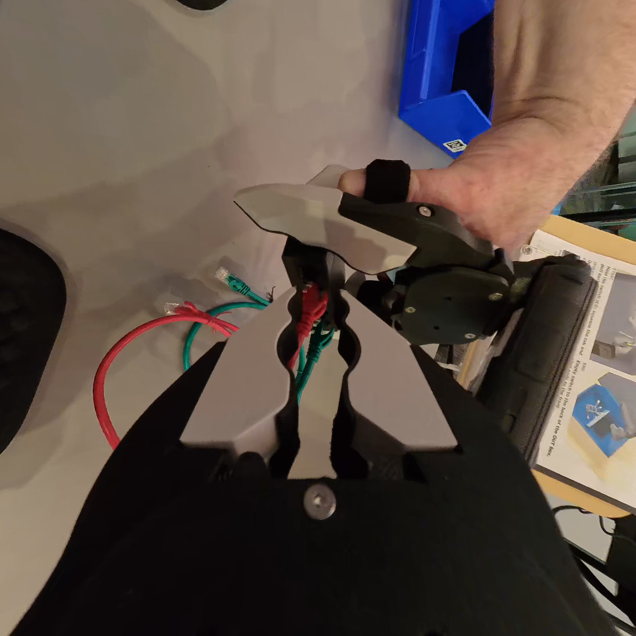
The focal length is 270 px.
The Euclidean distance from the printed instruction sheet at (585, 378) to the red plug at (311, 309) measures 15.3 inches.
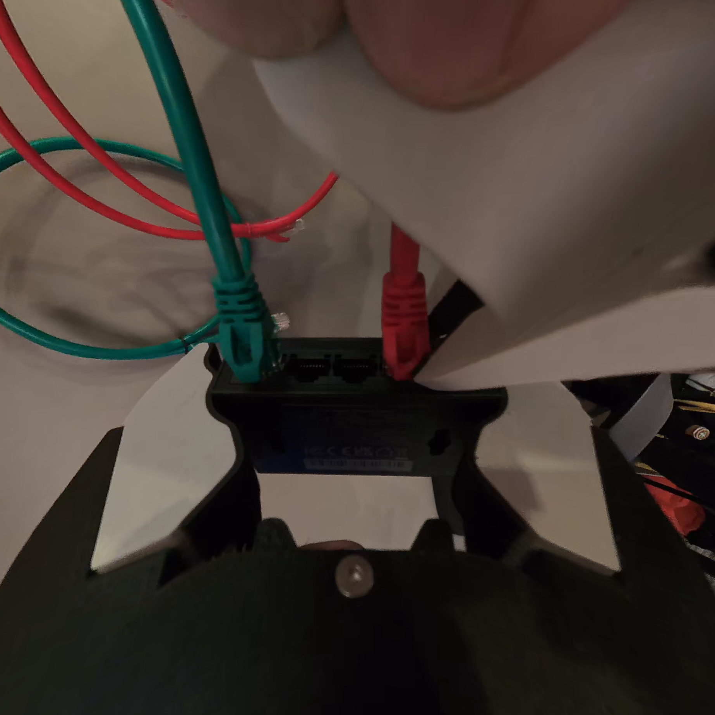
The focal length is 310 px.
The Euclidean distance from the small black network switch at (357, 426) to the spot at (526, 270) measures 2.6 inches.
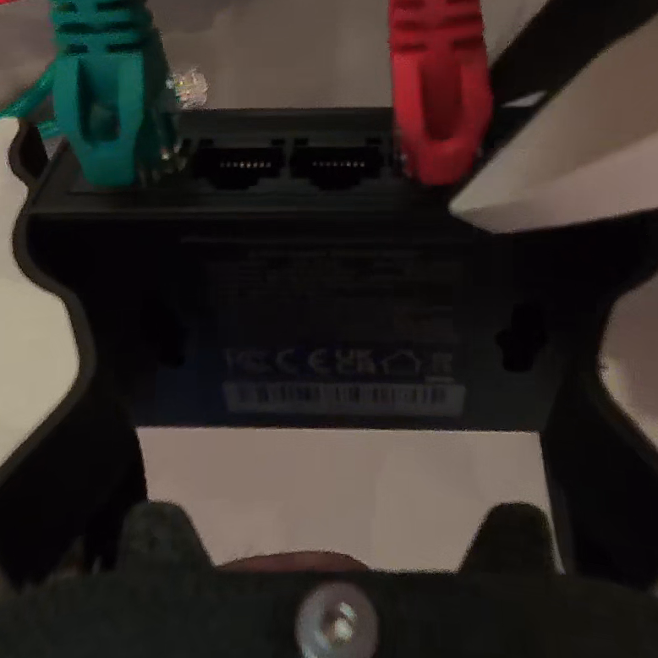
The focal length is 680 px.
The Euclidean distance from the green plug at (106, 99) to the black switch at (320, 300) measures 1.6 inches.
